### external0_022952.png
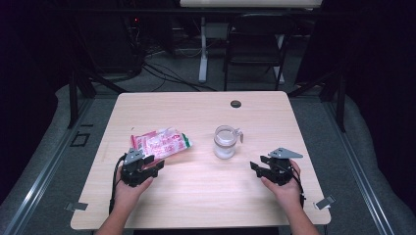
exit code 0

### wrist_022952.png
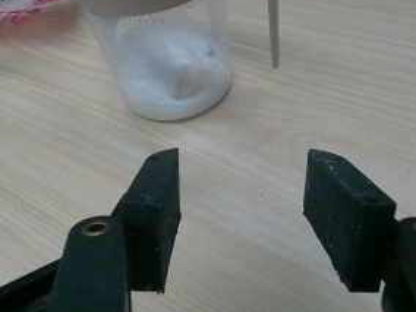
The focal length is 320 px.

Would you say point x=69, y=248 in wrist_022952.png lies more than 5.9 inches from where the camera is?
nope
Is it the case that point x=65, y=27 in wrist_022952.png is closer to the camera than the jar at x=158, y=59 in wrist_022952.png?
nope
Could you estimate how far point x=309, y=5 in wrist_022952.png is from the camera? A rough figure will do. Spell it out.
eleven inches
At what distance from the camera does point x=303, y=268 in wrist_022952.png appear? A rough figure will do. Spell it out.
six inches
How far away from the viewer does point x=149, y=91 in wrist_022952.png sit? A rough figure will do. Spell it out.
seven inches
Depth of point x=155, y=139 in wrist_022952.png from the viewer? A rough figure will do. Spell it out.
eight inches
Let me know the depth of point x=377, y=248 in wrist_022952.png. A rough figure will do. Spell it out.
three inches
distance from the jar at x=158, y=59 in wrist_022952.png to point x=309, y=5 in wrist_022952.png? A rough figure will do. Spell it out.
seven inches
